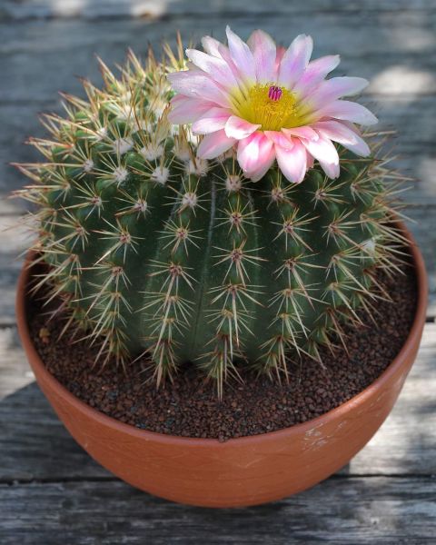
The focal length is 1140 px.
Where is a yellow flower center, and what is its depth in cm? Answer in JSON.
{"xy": [270, 107], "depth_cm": 44.2}
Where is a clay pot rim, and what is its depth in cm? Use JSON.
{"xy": [241, 440], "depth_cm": 47.7}
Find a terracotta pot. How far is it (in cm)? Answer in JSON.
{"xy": [231, 458], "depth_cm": 48.1}
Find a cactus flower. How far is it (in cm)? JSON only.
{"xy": [270, 104], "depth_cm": 44.2}
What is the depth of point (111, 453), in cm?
50.3
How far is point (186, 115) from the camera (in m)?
0.436
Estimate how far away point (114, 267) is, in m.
0.467
